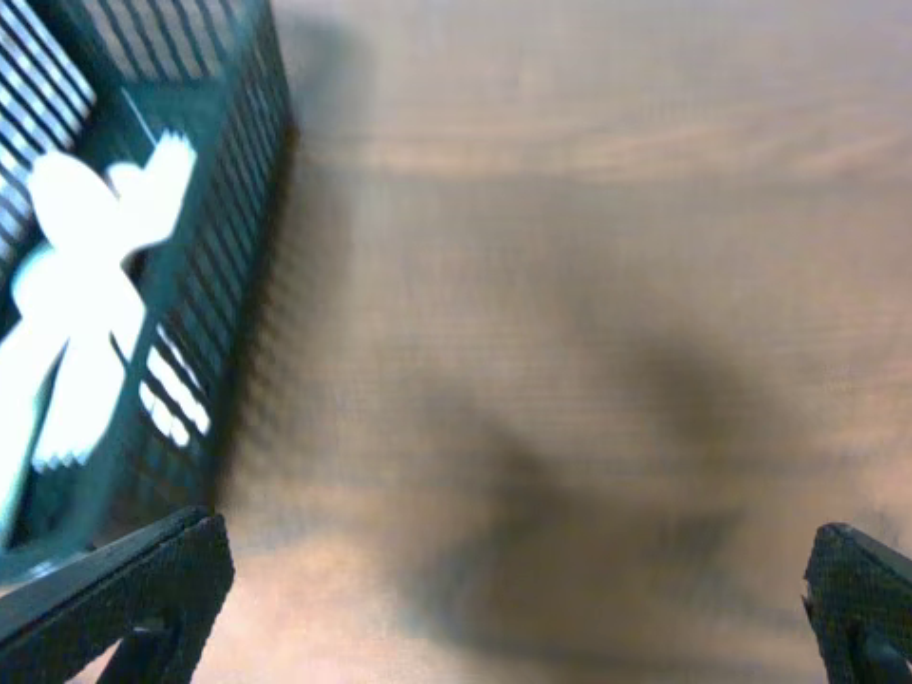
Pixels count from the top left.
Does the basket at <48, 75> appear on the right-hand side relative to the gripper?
nope

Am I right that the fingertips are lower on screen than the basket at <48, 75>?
Yep.

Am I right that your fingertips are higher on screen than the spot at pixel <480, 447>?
Nope.

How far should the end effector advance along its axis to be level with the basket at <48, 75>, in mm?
Around 252 millimetres forward.

